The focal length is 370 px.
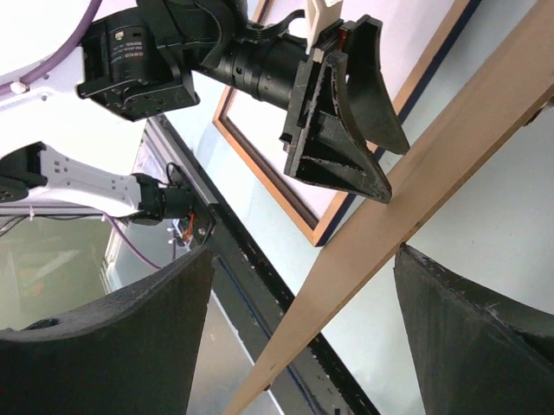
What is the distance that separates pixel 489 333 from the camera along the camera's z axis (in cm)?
7.0

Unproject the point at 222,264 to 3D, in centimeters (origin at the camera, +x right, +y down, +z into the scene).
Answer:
(-9.9, 10.3, 68.6)

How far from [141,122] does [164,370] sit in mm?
958

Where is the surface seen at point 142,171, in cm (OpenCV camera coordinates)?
(-34.0, -9.1, 97.3)

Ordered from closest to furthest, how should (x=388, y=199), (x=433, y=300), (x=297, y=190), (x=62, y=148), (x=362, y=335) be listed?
(x=433, y=300)
(x=388, y=199)
(x=362, y=335)
(x=297, y=190)
(x=62, y=148)

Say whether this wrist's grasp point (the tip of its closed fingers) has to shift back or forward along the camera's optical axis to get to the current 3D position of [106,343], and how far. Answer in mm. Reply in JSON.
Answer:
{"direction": "back", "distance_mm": 77}

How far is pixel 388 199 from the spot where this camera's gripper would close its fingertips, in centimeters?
16.3

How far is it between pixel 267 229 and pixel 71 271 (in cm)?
103.4

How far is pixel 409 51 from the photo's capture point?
0.410 metres

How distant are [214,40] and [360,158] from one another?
143 mm

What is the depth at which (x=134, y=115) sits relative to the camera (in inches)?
13.45

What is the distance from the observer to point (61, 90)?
0.318 m

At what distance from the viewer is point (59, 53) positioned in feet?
1.050

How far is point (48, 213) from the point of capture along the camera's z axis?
3.083 feet

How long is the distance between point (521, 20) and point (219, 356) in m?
0.671

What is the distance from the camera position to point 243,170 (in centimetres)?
65.3

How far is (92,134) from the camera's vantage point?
92.4cm

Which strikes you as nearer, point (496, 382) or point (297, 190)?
point (496, 382)

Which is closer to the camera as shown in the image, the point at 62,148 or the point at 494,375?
the point at 494,375

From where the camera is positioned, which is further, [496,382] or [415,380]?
[415,380]

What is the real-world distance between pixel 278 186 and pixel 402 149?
246 mm

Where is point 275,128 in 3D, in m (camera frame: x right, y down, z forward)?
(-0.001, -0.123, 0.580)

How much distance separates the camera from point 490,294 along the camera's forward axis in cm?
8.9

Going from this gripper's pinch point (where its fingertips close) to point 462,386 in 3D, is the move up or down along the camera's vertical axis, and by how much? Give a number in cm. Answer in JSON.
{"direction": "down", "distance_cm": 2.4}

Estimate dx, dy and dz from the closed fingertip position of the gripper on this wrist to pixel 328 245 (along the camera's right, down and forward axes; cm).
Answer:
(4.9, 2.6, 27.3)

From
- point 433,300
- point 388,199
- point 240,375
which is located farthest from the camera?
point 240,375

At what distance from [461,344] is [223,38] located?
266 mm
